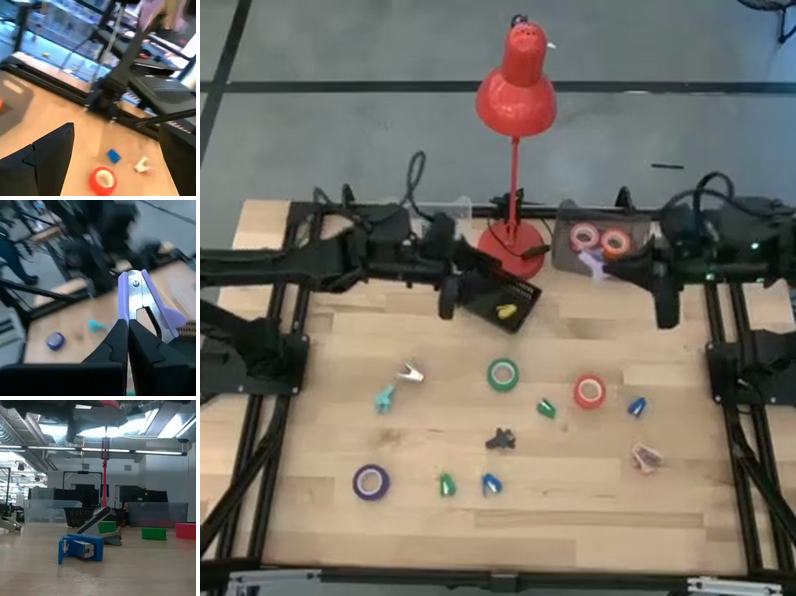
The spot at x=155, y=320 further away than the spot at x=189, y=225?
No

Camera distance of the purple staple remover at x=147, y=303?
~12.3 centimeters

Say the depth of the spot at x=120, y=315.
~11.3 centimeters

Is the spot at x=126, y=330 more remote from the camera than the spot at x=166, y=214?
No

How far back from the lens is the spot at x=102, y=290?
~75.4 centimeters

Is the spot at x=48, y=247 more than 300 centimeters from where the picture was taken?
No

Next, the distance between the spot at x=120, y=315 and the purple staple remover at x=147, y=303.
~2.4 centimeters

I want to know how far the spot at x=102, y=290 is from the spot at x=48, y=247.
~133.9 centimeters

